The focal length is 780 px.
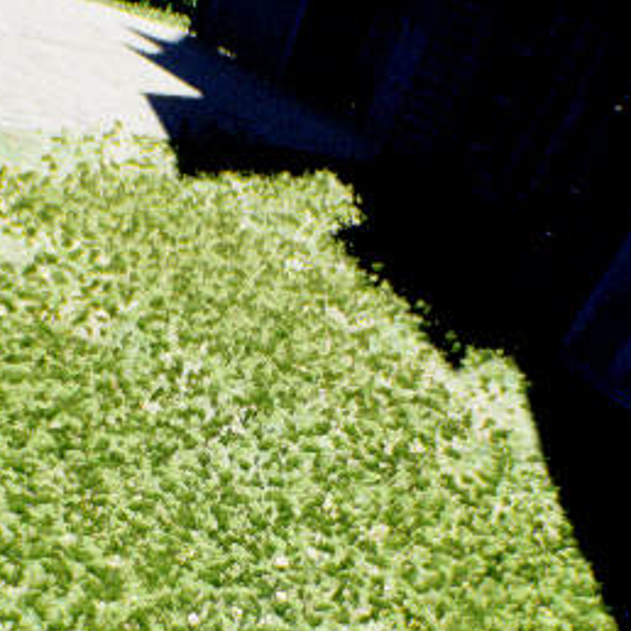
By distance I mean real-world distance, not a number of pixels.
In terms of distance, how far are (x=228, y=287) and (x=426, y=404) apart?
7.58ft

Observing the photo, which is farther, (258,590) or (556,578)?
(556,578)

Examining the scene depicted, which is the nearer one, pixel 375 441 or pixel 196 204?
pixel 375 441

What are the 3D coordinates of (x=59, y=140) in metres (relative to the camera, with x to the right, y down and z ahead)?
(-3.33, -2.19, 10.34)

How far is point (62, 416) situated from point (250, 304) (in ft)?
10.0

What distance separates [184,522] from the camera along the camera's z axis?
481 cm

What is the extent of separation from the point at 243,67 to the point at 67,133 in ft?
34.7

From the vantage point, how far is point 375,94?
1848cm

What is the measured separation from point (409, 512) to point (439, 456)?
0.97 meters

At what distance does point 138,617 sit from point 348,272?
220 inches

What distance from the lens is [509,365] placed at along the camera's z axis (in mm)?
8031

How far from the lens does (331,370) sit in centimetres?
708

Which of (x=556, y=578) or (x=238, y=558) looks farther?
(x=556, y=578)

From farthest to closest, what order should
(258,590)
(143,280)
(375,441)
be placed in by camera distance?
(143,280)
(375,441)
(258,590)

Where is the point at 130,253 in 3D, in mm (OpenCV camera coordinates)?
(-1904, -593, 8055)

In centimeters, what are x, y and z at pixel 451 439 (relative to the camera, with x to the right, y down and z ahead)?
(115, 110, 679)

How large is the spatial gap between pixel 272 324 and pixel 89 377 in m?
2.25

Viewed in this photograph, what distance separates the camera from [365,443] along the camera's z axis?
6311 millimetres

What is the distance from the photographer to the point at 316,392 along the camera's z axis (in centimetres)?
673

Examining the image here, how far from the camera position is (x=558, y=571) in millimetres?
5539

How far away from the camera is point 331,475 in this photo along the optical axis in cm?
574

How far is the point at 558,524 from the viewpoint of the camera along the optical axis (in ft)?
20.1

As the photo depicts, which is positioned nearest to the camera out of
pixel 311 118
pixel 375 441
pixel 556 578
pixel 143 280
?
pixel 556 578
